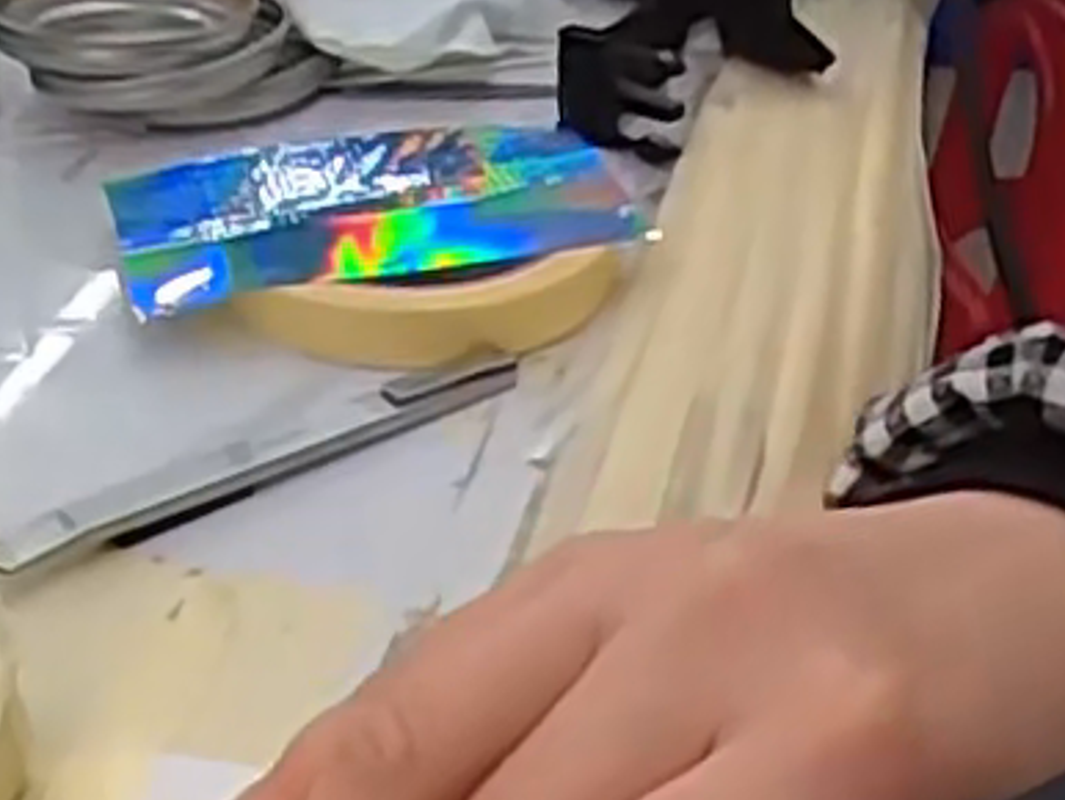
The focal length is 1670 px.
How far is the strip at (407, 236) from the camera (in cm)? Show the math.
Edges: (115, 246), (615, 170)
Physical span ≈ 12.7 cm
Span in pixels = √((615 − 115)² + (246 − 170)²) = 506 px
Distance = focal length × physical span / span in pixels = 1670 × 12.7 / 506 = 41.9 cm
